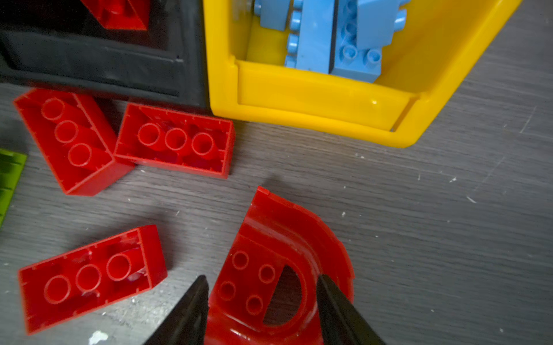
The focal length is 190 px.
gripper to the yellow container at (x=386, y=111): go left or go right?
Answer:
I'd say right.
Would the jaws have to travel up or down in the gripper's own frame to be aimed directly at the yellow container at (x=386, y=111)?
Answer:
You'd move up.
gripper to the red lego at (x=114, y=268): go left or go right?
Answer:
I'd say left.
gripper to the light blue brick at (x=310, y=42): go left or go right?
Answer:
I'd say right.
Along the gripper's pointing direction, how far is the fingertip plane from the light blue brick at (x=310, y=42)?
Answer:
I'd say 7.1 centimetres.
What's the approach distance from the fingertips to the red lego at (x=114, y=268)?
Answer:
That'd be 1.3 centimetres.
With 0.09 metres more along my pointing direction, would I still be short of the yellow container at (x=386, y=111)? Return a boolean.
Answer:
False
